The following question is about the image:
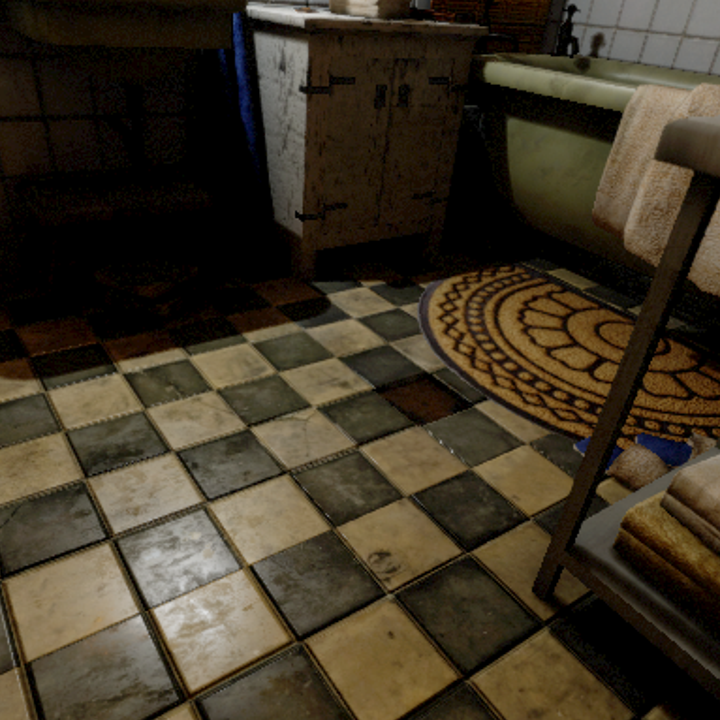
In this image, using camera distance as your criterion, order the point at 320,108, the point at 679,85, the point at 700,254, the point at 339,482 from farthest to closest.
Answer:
1. the point at 679,85
2. the point at 320,108
3. the point at 700,254
4. the point at 339,482

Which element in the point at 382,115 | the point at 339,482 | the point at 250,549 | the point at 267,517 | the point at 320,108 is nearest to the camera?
the point at 250,549

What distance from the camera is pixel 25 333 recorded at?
1914 millimetres

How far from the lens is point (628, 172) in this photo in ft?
6.58

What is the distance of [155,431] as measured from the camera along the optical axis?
1542mm

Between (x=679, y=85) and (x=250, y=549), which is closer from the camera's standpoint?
(x=250, y=549)

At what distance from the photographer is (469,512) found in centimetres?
139

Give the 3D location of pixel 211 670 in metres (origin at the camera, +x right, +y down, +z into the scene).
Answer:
(-0.26, 0.54, 0.99)

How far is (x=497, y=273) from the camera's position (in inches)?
106

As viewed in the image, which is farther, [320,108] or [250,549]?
[320,108]

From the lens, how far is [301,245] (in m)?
2.38

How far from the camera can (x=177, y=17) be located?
69.4 inches

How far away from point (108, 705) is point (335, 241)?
1878 mm

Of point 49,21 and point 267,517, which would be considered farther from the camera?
point 49,21

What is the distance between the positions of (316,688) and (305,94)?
72.8 inches

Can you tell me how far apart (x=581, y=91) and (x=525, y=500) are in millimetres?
1440

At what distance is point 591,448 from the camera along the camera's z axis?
1011mm

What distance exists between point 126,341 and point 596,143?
1779 millimetres

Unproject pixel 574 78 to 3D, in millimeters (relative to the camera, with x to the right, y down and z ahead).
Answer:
(720, -936, 2144)

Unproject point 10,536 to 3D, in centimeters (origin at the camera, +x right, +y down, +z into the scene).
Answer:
(-73, 37, 120)

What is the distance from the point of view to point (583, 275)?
9.10ft

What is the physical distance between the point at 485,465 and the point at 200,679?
2.85 ft

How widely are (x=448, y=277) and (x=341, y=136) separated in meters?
0.73
